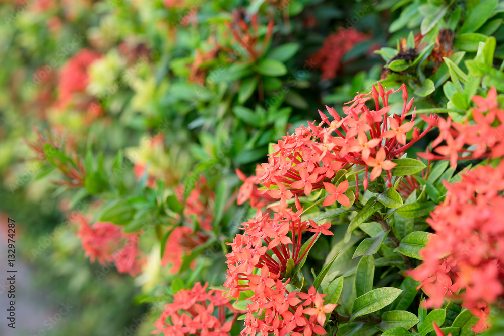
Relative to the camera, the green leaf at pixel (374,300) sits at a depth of 33.6 cm.
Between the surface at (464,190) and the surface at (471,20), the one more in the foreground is the surface at (464,190).
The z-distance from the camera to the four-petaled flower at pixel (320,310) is 30.7 cm.
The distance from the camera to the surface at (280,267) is 33.4 cm.
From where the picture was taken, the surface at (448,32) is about 43.6 cm away.
